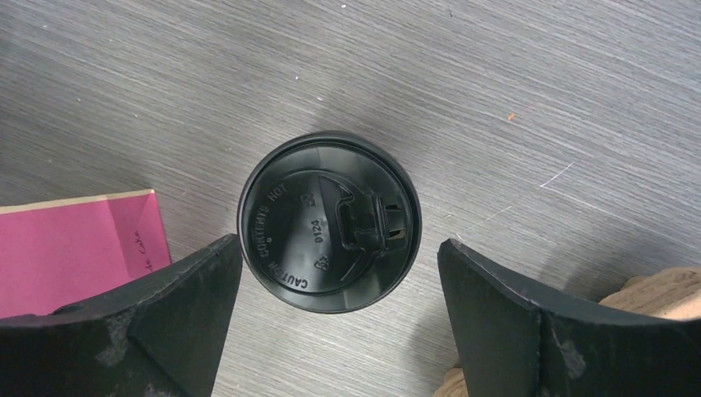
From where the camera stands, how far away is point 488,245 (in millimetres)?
266

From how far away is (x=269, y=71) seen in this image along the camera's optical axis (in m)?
0.25

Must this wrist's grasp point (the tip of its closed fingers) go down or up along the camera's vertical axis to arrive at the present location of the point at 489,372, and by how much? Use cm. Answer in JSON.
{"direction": "down", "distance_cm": 2.9}

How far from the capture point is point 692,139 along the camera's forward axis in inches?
9.79

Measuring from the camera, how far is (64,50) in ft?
0.85

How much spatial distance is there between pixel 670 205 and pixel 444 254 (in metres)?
0.23

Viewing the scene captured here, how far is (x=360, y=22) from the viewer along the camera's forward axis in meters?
0.25

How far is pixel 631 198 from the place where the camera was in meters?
0.26

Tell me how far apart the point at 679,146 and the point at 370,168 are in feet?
0.81

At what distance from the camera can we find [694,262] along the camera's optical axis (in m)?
0.26

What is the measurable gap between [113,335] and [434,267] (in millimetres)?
233

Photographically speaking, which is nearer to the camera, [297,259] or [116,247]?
[297,259]

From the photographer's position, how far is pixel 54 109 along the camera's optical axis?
10.42 inches

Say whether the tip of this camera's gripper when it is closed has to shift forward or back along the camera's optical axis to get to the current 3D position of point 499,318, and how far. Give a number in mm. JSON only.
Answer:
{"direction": "back", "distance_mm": 58}

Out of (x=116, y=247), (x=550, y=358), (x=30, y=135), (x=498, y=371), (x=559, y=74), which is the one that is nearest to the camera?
(x=550, y=358)

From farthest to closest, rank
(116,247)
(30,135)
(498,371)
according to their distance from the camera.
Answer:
(30,135), (116,247), (498,371)

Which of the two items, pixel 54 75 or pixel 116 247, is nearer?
pixel 116 247

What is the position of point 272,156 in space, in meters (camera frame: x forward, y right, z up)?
(0.161, -0.033, 0.021)

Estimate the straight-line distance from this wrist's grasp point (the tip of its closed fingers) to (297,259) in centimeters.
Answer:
2.3

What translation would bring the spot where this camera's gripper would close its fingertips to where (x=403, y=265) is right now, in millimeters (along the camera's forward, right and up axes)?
(11, 29, -10)

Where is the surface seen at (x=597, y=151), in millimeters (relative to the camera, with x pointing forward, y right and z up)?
(253, 179, 37)

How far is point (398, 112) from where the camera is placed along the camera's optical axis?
25.5cm

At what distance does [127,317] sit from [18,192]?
0.969ft

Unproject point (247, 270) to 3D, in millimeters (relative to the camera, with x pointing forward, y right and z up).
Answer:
(278, -77, -53)

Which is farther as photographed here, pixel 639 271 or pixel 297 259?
pixel 639 271

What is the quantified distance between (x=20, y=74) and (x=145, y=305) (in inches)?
11.53

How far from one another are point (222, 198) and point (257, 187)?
0.12 metres
